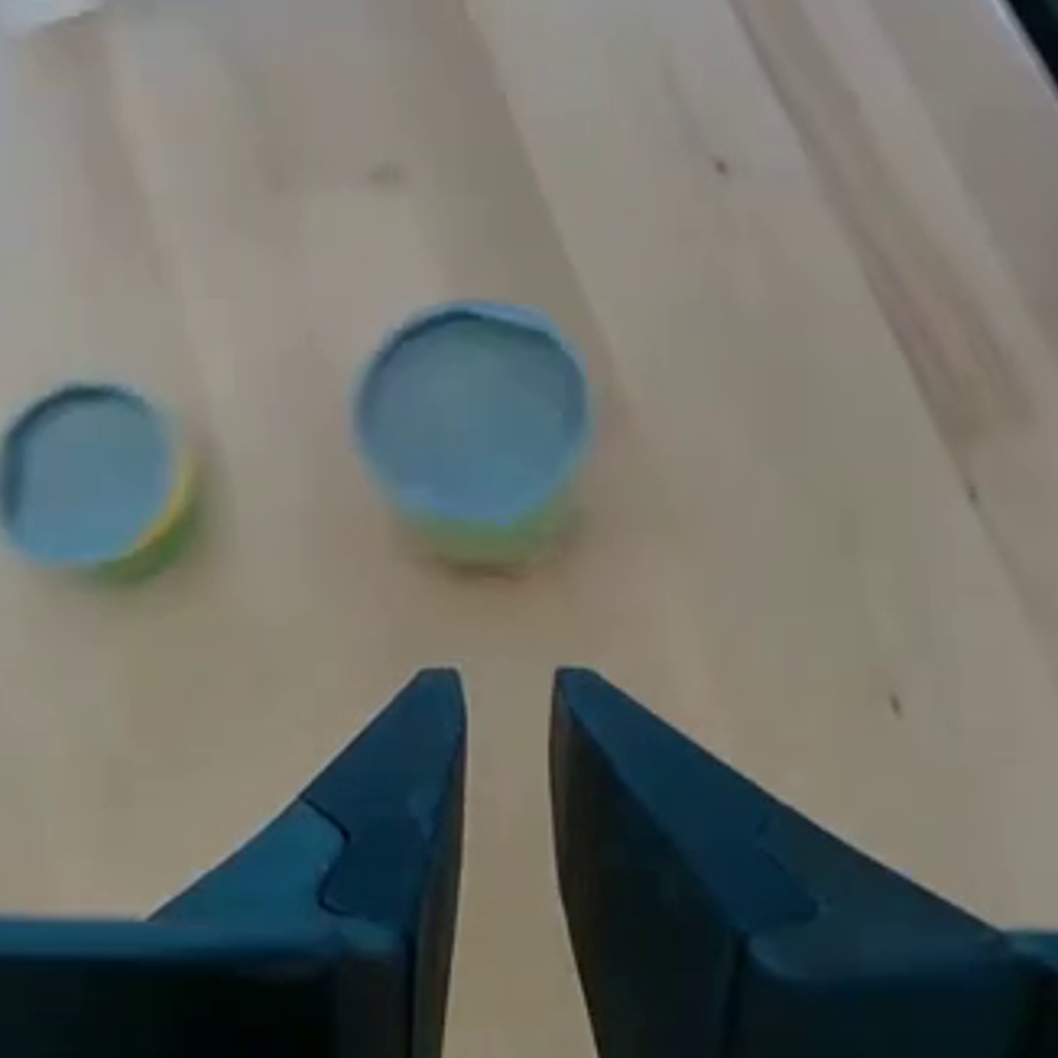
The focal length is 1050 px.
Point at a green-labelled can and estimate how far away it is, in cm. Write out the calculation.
Location: (468, 420)
Edges: (358, 434), (585, 434)
Size in the image = 585 − 358 = 227 px
Actual size ≈ 6.2 cm
Distance = focal length × actual size / size in the image = 1050 × 6.2 / 227 = 28.7 cm
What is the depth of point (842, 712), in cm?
33.6
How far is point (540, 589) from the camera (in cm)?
35.6
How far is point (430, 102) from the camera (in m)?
0.409
